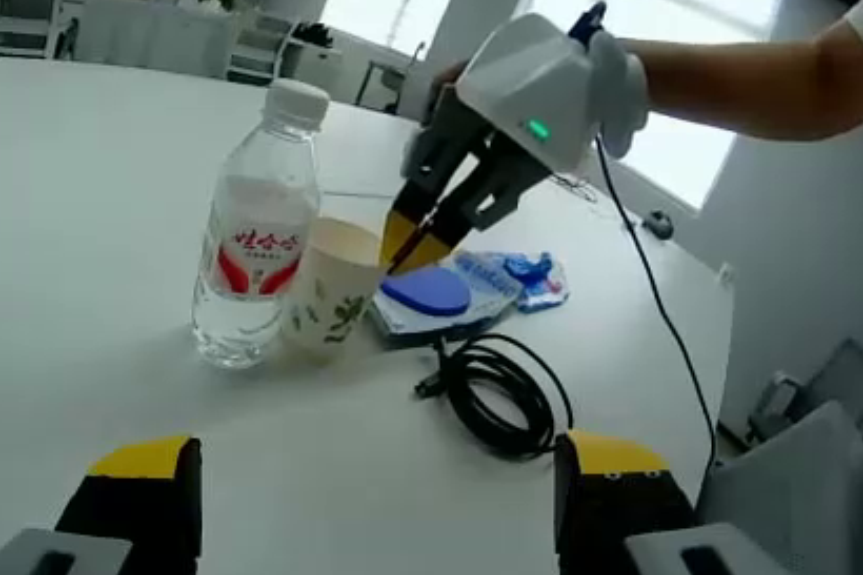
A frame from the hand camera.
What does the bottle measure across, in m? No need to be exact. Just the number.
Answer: 0.05
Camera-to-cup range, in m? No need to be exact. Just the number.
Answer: 0.27
